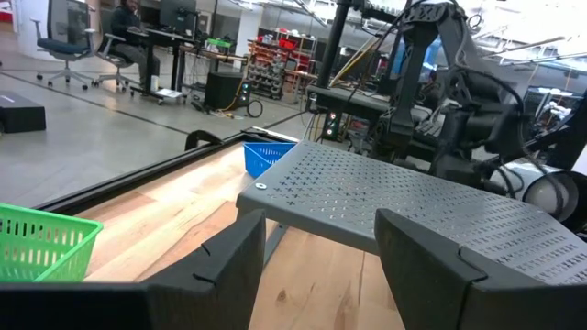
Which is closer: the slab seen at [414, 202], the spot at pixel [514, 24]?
Pretty sure it's the slab seen at [414, 202].
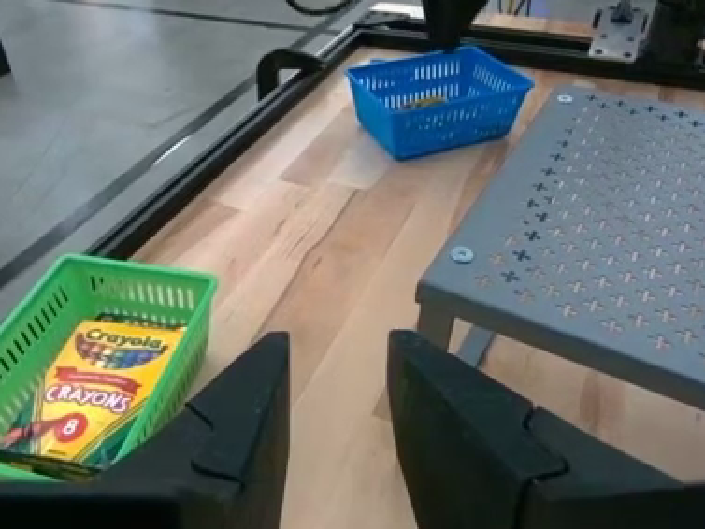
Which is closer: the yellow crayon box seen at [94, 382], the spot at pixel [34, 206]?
Pretty sure it's the yellow crayon box seen at [94, 382].
